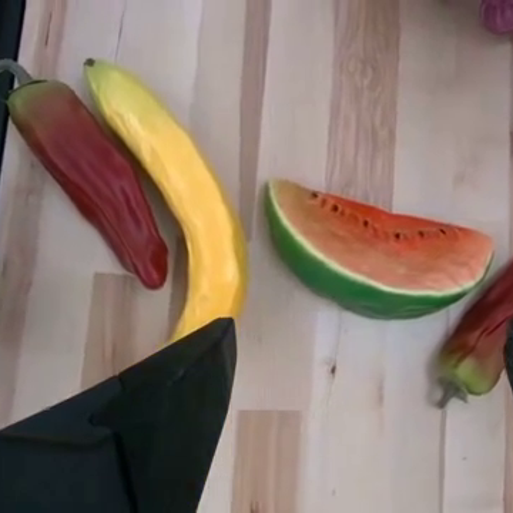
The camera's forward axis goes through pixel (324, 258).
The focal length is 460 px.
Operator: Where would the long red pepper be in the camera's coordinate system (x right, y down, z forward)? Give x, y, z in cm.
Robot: (-13.0, -4.7, 24.5)
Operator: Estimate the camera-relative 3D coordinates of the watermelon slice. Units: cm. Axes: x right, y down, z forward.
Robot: (2.7, -0.6, 26.8)
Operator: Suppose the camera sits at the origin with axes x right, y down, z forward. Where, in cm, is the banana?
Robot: (-8.2, -3.8, 24.8)
